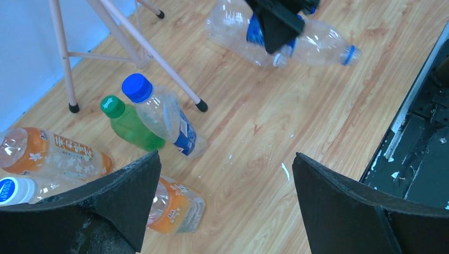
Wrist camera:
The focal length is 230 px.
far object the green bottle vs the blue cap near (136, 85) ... green bottle
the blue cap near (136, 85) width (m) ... 0.032
